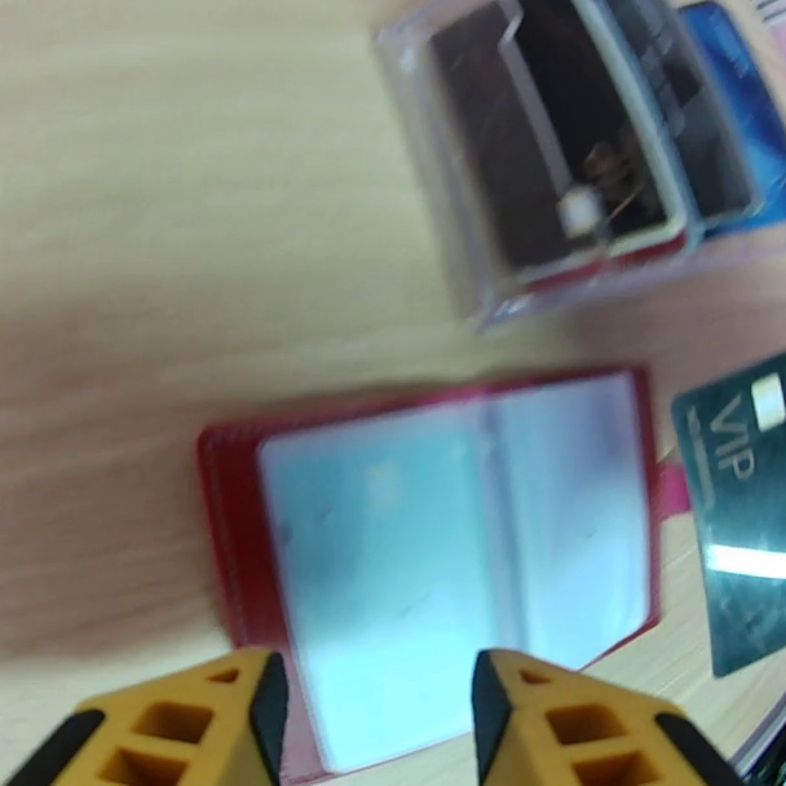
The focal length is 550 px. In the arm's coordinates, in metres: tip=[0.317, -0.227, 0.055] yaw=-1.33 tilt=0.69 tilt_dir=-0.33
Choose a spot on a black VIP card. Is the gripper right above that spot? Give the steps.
Black VIP card: pixel (696, 118)
Spot straight below the gripper: (316, 613)
Offset right in the picture ≈ 0.092 m
Offset up in the picture ≈ 0.134 m
Picture right, in the arm's axes = (cos(yaw), sin(yaw)) = (cos(-1.33), sin(-1.33)) = (0.238, -0.971)
Picture up, in the arm's axes = (-sin(yaw), cos(yaw)) = (0.971, 0.238)
Move = offset right × picture right + offset up × picture up = 0.092 × (0.238, -0.971) + 0.134 × (0.971, 0.238) = (0.152, -0.057) m
Target = tip + move = (0.317, -0.227) + (0.152, -0.057) = (0.469, -0.284) m
Distance to move = √(0.152² + (-0.057)²) = 0.162 m
Lined up (within 0.02 m)? 0.162 ≥ 0.02, so no
